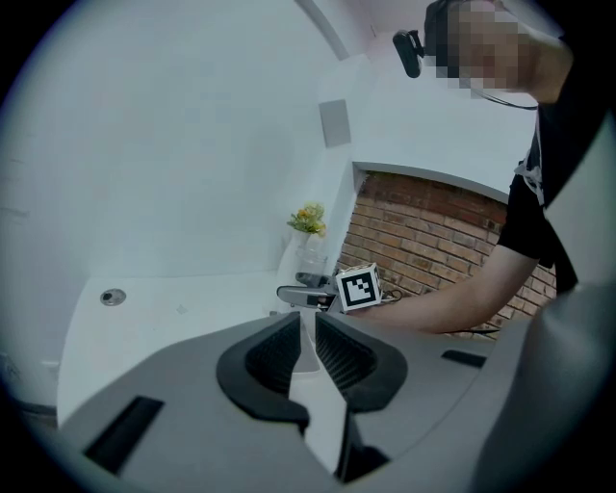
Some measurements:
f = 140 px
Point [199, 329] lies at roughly 9.5 inches from the camera.
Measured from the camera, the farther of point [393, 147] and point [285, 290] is point [393, 147].
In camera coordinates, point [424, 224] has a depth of 23.3 inches.
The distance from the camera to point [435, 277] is 21.6 inches.
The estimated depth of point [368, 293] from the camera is 9.1 inches.
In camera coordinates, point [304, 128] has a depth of 21.8 inches.
